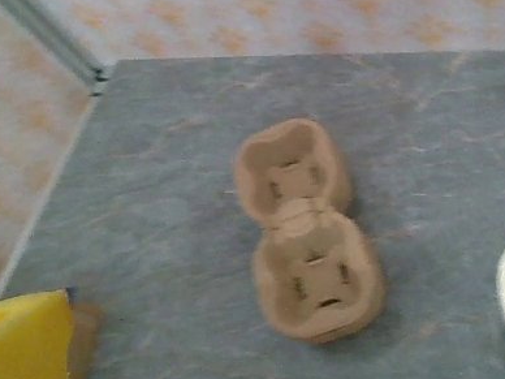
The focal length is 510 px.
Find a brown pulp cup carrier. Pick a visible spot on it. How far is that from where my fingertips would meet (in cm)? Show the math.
Where the fingertips would meet: pixel (323, 320), depth ≈ 9.3 cm
Brown pulp cup carrier: pixel (320, 283), depth ≈ 49.3 cm
Forward = object depth - fingertip depth = 49.3 - 9.3 = 40.0 cm
Right of the fingertips ≈ -0.1 cm
Down from the fingertips ≈ 11.5 cm
Straight-line distance = √(forward² + right² + down²) = √(40.0² + (-0.1)² + 11.5²) = 41.6 cm
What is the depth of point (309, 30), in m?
0.681
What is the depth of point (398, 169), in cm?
58.3
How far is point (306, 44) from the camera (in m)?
0.708
